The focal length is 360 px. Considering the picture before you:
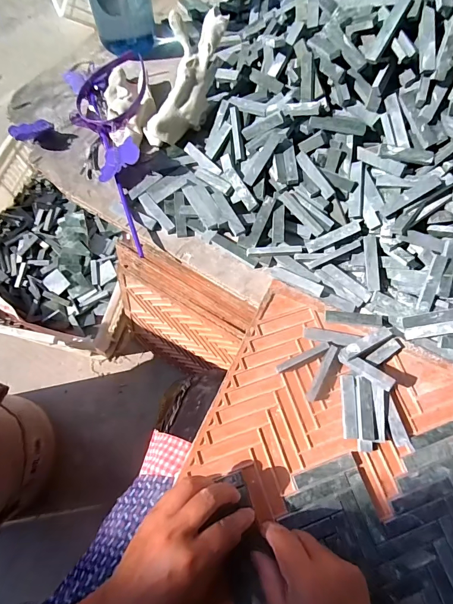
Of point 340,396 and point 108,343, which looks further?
point 108,343

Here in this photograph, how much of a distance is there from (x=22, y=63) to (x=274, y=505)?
132.1cm

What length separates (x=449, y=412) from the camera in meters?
0.370

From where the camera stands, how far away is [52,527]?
0.748m

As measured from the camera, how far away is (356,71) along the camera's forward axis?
37.4cm

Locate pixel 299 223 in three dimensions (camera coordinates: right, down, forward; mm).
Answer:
(86, -92, 420)

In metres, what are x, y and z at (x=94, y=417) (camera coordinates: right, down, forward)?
(-0.299, 0.263, 0.814)

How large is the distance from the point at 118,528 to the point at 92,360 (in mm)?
504

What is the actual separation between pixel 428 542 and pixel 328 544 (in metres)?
0.092

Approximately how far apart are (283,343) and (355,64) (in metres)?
0.300

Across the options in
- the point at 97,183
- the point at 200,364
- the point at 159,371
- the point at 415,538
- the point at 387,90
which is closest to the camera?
the point at 415,538

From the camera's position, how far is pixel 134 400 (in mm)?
828

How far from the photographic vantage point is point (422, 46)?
352mm

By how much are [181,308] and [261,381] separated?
25.6 cm

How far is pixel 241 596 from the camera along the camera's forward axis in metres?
0.313

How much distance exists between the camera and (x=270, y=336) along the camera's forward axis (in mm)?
397

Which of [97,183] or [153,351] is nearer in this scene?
[97,183]

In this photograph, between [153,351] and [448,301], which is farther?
[153,351]

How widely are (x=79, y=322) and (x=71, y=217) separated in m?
0.253

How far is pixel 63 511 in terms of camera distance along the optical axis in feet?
2.485

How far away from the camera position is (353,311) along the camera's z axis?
40.8 cm

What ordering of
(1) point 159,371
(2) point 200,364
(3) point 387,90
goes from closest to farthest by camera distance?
(3) point 387,90 < (2) point 200,364 < (1) point 159,371

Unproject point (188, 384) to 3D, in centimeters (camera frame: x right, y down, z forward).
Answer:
(-5.4, 11.6, 50.3)
